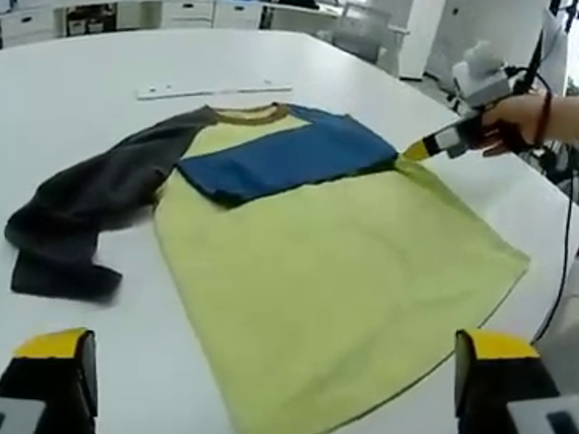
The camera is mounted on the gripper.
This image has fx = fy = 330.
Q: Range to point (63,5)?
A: It's about 148.4 cm away.
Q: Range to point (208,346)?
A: It's about 20.9 cm away.
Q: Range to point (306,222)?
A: It's about 32.3 cm away.
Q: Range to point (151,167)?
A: It's about 31.6 cm away.
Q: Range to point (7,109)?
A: It's about 38.7 cm away.
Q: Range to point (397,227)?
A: It's about 34.8 cm away.
